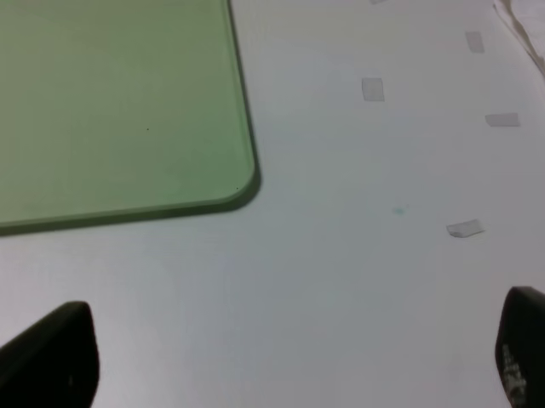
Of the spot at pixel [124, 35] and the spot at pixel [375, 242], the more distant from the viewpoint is the spot at pixel [124, 35].
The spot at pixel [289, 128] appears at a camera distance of 45.9 cm.
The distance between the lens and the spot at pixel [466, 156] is 45.1 cm.
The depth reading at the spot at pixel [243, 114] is 46.0 cm.
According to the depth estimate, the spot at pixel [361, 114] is 47.1 cm from the camera.
